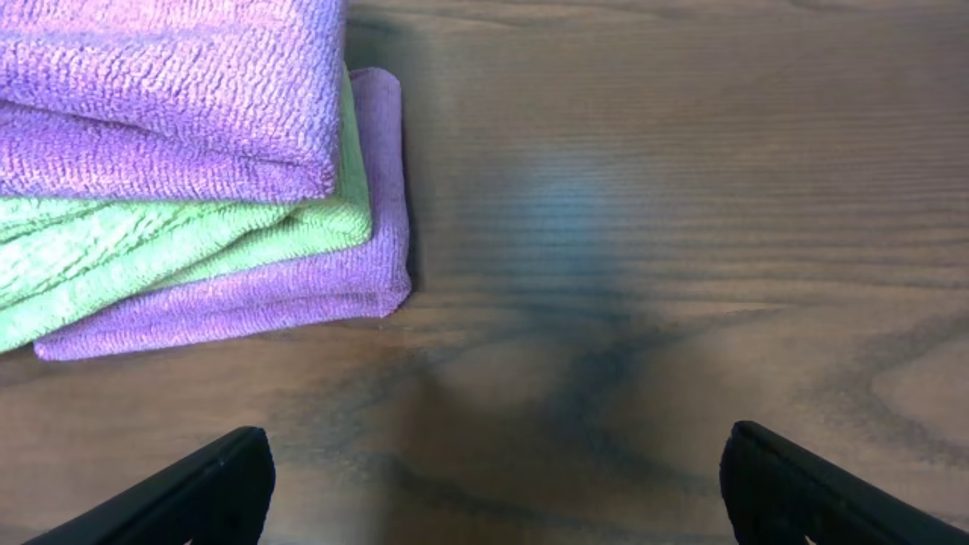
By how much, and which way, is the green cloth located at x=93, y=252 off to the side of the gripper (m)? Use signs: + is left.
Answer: +0.123
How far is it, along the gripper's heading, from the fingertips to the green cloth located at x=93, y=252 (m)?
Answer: 0.069
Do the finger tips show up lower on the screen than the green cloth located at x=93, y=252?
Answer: yes
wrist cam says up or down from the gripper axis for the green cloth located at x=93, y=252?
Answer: up
